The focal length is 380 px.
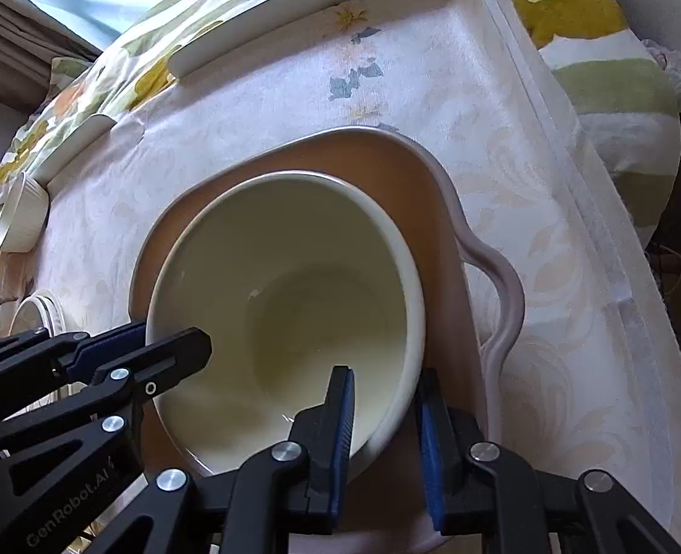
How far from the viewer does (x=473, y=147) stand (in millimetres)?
167

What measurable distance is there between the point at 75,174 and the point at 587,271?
0.491 m

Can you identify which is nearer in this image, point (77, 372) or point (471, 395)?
point (471, 395)

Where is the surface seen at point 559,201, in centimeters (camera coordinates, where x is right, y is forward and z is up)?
(9.4, 14.0, 3.3)

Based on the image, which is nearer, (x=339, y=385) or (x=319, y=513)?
(x=319, y=513)

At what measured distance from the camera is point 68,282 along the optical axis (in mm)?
302

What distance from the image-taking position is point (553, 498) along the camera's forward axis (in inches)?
2.32

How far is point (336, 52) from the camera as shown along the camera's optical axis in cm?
22.4

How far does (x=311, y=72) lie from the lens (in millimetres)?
228

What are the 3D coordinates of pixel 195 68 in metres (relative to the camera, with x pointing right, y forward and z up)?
(-0.133, 0.279, 0.182)

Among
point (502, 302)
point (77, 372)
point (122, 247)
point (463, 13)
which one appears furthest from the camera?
point (122, 247)

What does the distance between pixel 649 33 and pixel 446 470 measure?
755mm

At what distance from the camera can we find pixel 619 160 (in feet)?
1.044

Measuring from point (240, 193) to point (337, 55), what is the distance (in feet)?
0.505

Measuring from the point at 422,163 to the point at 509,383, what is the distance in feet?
0.299

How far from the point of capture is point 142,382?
4.35 inches

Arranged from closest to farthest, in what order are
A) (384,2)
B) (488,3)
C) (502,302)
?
(502,302) → (488,3) → (384,2)

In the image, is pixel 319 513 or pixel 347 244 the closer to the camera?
pixel 319 513

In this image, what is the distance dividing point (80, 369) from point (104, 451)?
6.0 centimetres

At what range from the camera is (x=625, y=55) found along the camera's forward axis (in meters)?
0.286

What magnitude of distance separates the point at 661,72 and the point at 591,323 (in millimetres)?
398

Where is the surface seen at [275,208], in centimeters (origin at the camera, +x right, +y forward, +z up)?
(-2.4, 13.2, 2.4)

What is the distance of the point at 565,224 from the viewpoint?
0.138 meters
